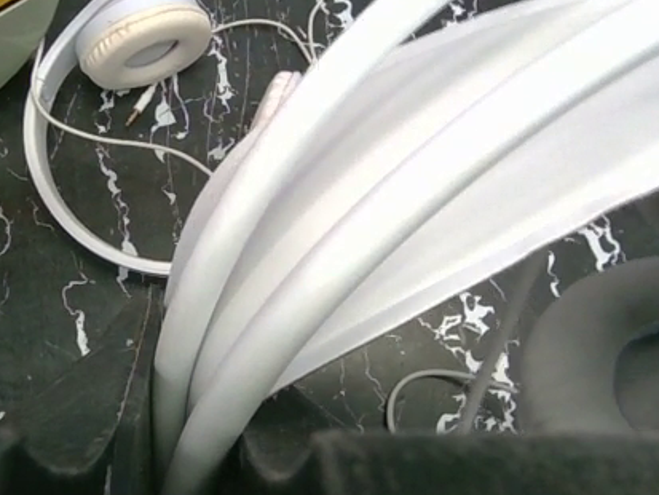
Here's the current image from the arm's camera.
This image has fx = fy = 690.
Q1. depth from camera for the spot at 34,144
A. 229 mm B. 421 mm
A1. B

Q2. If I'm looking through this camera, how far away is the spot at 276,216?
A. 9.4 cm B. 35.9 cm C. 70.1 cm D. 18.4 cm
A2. A

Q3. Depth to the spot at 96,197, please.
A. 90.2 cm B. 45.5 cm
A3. B

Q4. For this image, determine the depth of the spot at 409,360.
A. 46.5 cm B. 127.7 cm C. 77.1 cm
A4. A

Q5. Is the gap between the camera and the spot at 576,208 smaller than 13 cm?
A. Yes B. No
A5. A

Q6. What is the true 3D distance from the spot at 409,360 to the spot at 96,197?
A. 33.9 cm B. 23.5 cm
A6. B

